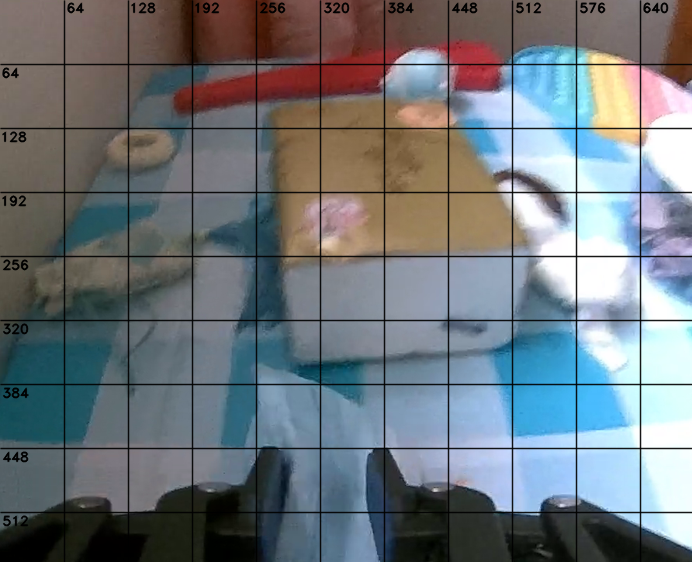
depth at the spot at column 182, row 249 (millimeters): 273
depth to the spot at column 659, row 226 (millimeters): 270
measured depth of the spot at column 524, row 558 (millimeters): 84
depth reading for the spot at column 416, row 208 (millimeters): 214
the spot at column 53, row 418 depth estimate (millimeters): 207
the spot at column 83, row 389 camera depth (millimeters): 219
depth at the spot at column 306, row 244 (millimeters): 200
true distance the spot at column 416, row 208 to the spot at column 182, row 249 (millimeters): 121
